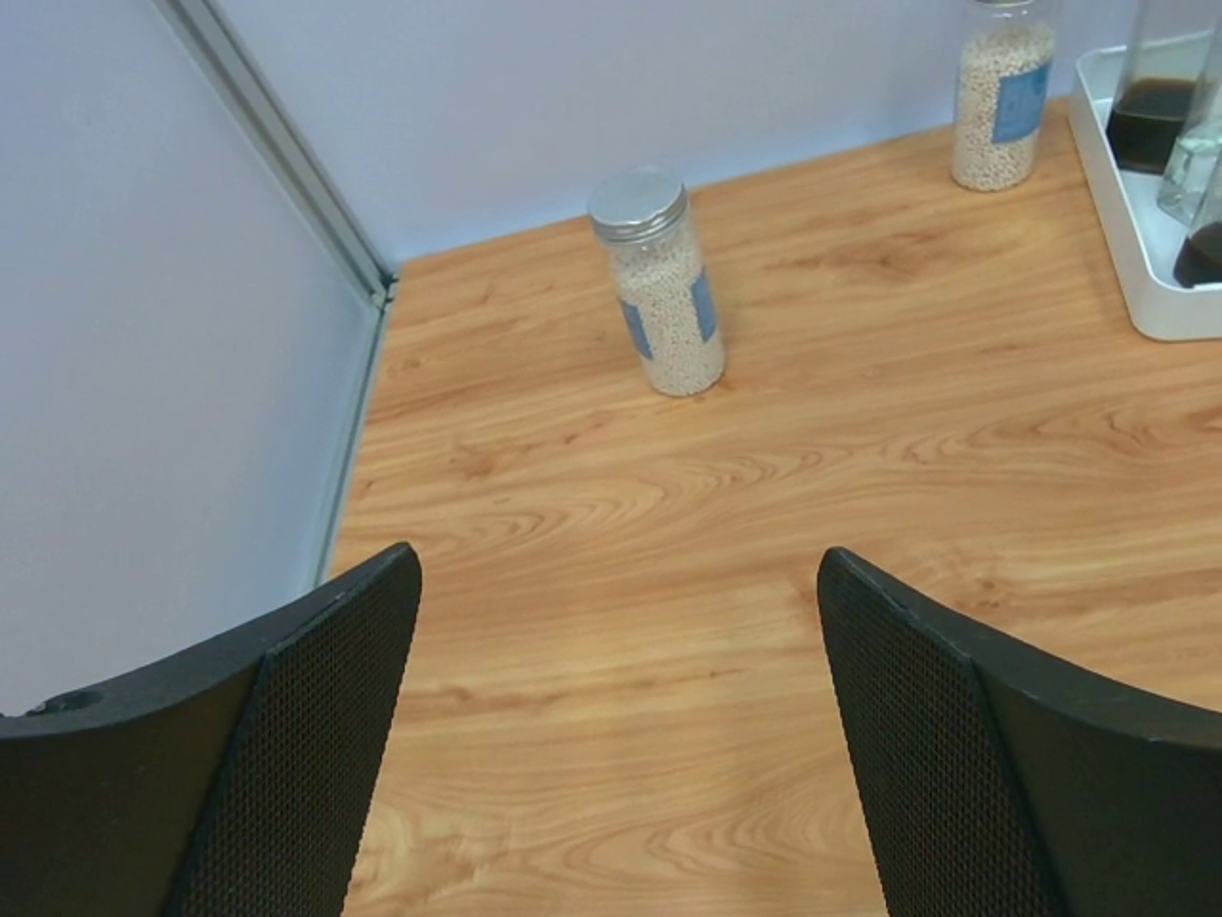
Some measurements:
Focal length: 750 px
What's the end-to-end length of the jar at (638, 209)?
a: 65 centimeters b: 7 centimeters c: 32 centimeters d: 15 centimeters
d

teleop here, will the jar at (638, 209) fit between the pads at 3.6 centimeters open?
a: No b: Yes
a

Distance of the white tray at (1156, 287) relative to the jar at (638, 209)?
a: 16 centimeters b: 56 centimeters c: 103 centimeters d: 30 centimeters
d

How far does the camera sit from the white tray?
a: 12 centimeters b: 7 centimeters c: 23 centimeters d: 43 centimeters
d

